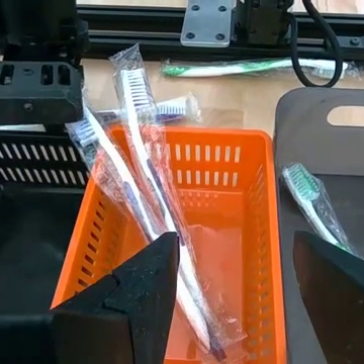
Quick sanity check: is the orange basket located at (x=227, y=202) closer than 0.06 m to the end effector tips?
nope

